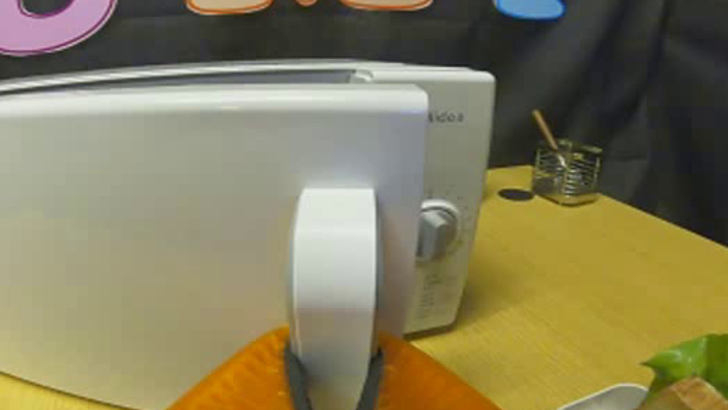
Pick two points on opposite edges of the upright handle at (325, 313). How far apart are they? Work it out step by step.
Real size: about 2.4 cm
Edges: (289, 313), (377, 315)
Size in pixels = sqrt((377 - 289)^2 + (315 - 313)^2) = 88 px
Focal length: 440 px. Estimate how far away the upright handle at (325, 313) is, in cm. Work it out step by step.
Distance = focal length * real size / size in pixels = 440 * 2.4 / 88 = 12.0 cm
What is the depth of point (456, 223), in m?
0.27
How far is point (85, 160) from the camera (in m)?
0.14
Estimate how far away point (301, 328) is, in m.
0.12
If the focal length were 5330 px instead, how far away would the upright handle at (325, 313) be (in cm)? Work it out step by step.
Distance = focal length * real size / size in pixels = 5330 * 2.4 / 88 = 145.4 cm
